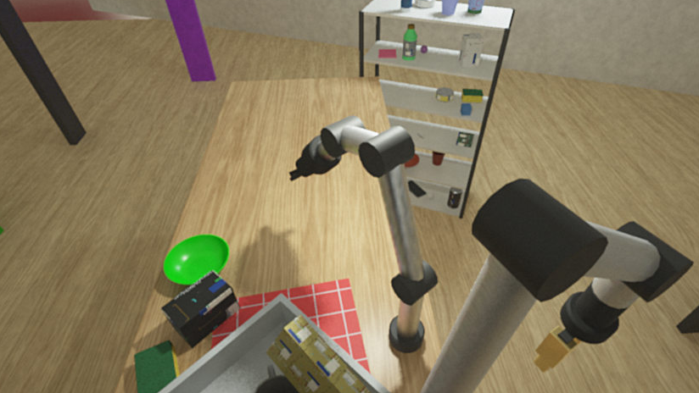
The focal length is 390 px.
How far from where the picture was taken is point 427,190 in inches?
87.82

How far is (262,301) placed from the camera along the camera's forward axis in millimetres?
859

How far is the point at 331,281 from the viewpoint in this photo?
0.89 m

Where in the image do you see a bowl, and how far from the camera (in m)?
(196, 258), 0.948 m

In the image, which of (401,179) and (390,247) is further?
(390,247)

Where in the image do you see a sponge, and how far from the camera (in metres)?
[155,369], 0.723 metres

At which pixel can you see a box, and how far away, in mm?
(201, 308), 757 mm

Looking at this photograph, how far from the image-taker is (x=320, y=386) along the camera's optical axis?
1.931 feet

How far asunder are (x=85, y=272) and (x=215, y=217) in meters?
1.26

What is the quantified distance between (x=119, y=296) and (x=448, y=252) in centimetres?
154.9

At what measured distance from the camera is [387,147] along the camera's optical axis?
0.52 metres

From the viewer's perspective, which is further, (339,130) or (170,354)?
(170,354)

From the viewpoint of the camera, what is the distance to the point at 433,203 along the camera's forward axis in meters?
2.15

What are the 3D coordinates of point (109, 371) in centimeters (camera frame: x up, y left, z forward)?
(-68.2, 93.2, 152.1)

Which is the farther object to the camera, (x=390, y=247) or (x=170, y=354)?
(x=390, y=247)

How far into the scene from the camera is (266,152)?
1273 millimetres

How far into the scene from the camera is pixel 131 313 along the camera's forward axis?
5.595ft

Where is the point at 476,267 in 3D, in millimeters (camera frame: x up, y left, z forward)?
(-341, -613, 1831)

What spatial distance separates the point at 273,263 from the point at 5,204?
2206 mm

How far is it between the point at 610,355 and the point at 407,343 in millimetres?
1248
